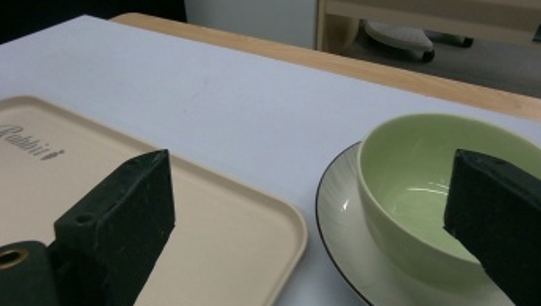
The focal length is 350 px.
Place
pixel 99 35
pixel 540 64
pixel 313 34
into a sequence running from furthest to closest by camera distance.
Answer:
1. pixel 540 64
2. pixel 313 34
3. pixel 99 35

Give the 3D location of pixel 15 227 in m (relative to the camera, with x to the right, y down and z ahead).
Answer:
(-0.188, 0.055, 0.256)

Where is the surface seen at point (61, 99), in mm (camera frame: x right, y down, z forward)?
(-241, -62, 398)

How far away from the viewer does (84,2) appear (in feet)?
3.594

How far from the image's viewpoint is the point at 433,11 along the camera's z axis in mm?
1205

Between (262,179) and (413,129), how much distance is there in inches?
4.93

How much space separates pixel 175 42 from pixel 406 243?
1.516ft

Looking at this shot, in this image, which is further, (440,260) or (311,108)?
(311,108)

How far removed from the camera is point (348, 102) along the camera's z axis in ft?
1.249

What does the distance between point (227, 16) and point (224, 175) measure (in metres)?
1.479

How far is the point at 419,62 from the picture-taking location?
1654 mm

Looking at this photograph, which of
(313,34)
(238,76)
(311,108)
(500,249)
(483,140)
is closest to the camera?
(500,249)

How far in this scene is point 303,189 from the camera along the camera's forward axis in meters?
0.281

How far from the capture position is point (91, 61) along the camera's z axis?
476mm

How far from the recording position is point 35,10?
98.4cm

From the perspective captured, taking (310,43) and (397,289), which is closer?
(397,289)

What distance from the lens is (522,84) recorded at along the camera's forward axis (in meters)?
1.478

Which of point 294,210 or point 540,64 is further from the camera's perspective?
point 540,64

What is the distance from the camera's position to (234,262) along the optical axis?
9.07 inches

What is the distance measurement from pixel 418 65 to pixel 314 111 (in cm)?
148.0

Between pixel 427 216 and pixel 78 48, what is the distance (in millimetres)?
517

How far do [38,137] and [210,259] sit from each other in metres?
0.232

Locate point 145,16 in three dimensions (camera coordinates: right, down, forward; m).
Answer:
(-0.244, -0.266, 0.669)
